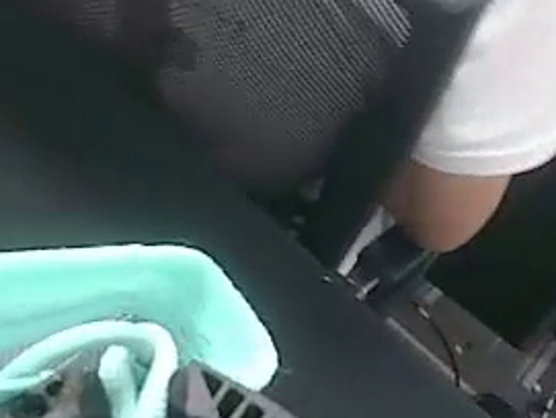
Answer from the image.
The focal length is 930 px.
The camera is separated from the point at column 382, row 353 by 19 in.
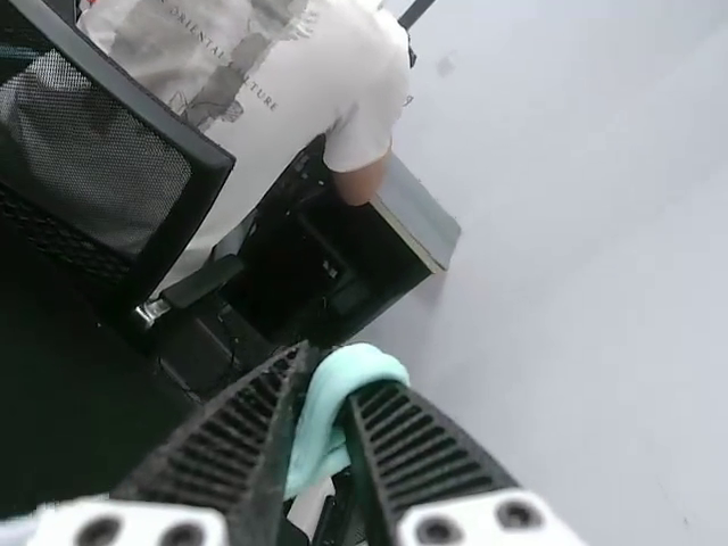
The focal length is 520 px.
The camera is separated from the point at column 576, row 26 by 65 in.
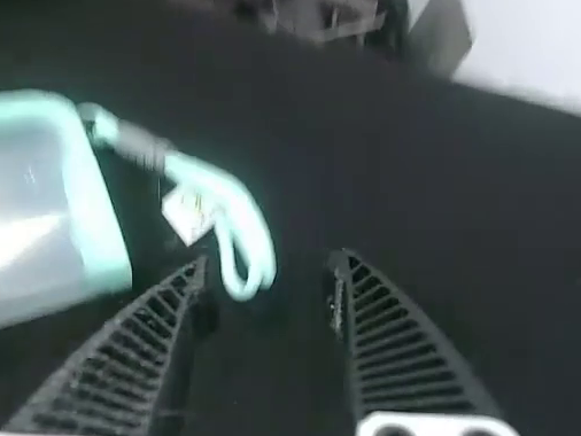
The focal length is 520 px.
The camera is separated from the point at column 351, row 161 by 13 in.
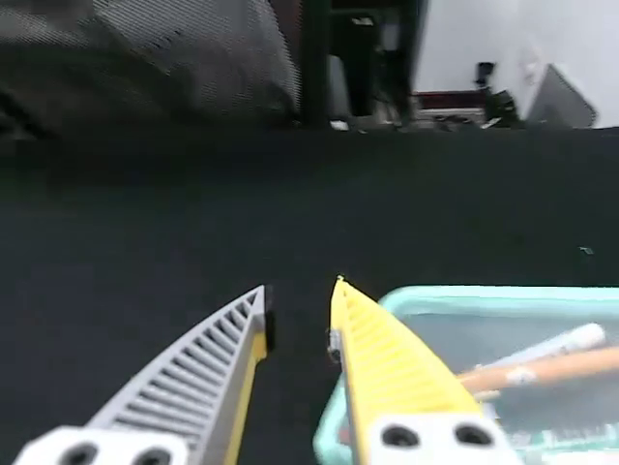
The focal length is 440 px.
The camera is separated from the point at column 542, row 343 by 11 in.
